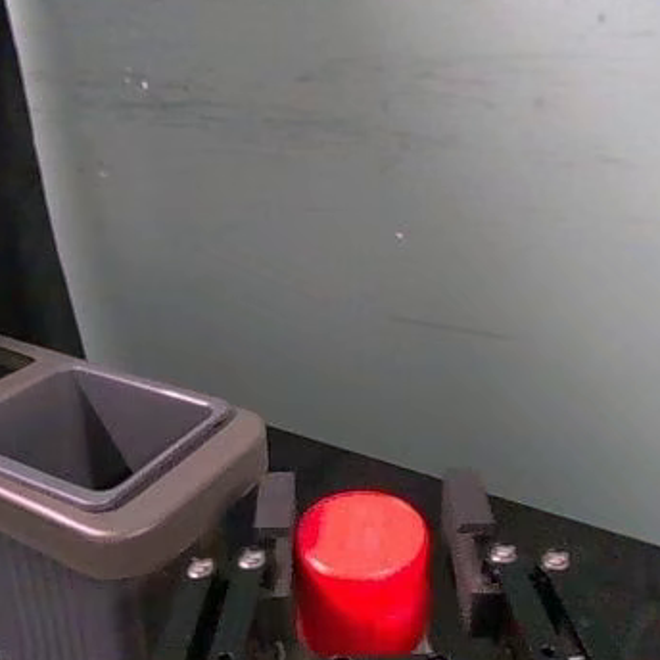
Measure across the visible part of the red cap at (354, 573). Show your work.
Actual span ~ 2.4 cm
Opposite edges: (298, 573), (426, 573)
Span in pixels = 426 - 298 = 128 px
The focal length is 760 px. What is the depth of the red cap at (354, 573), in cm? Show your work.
Depth = focal length * actual span / span in pixels = 760 * 2.4 / 128 = 14.2 cm
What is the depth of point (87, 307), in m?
1.045
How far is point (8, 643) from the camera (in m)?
0.217
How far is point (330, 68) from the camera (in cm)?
74.5
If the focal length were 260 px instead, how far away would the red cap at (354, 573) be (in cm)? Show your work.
Depth = focal length * actual span / span in pixels = 260 * 2.4 / 128 = 4.9 cm
